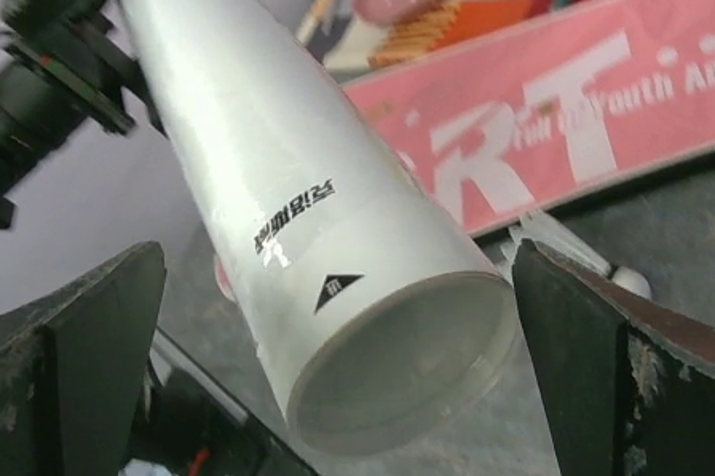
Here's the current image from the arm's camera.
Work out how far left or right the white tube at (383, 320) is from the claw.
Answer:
Right by 1.1 cm.
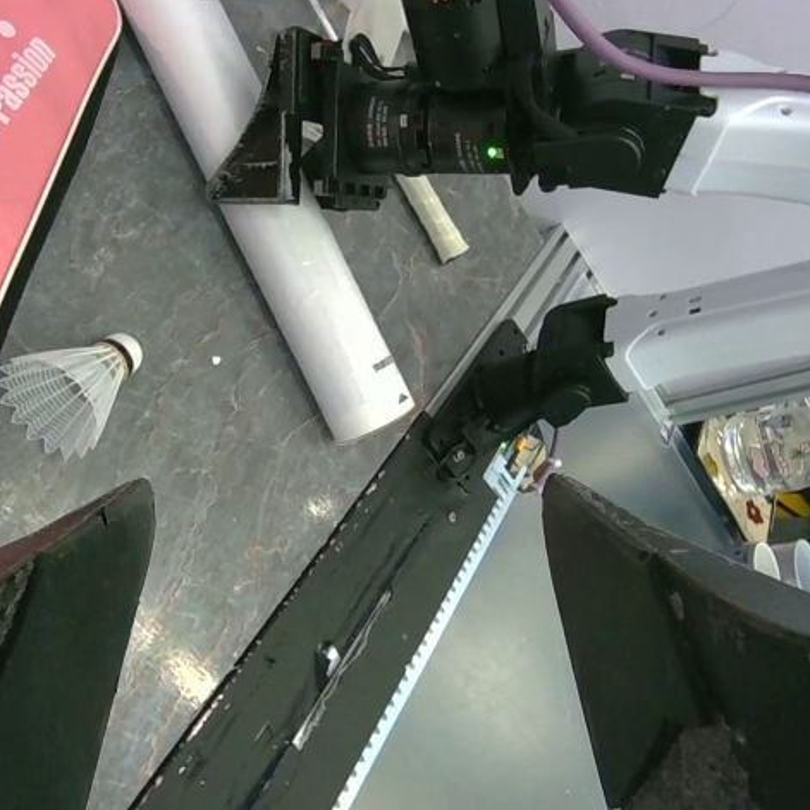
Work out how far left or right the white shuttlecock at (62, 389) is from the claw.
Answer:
Left by 15.4 cm.
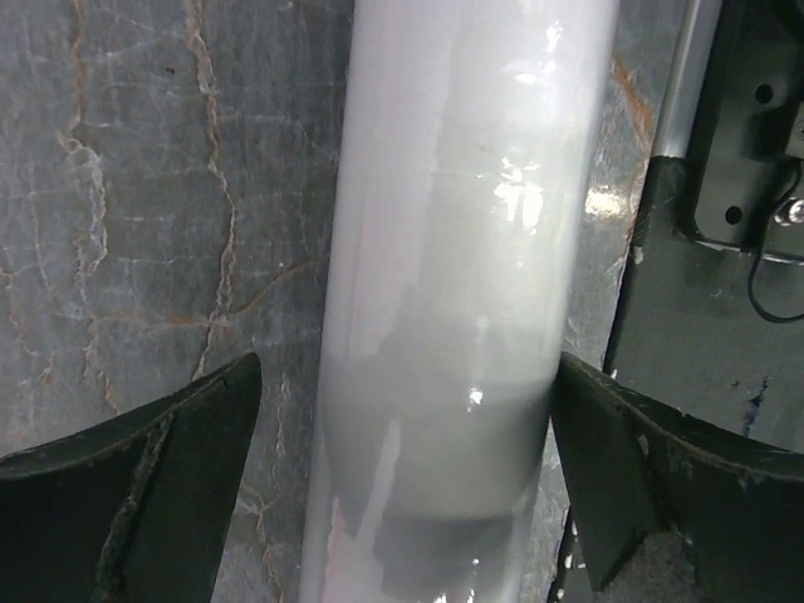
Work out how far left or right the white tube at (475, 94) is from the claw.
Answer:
Right by 1.6 cm.
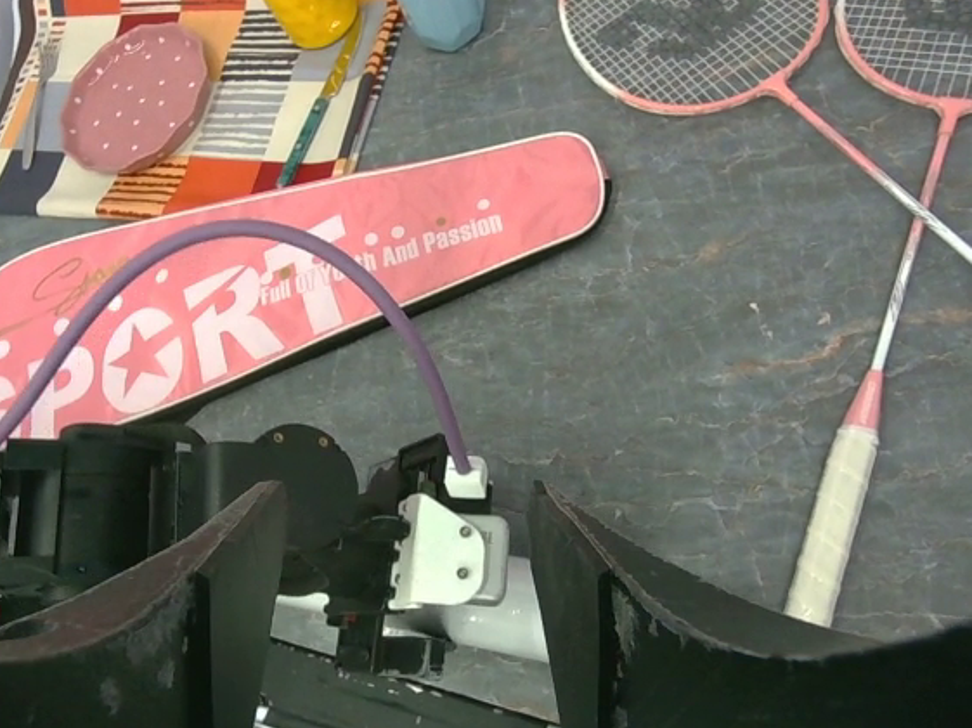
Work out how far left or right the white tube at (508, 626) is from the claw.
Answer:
Right by 6.3 cm.
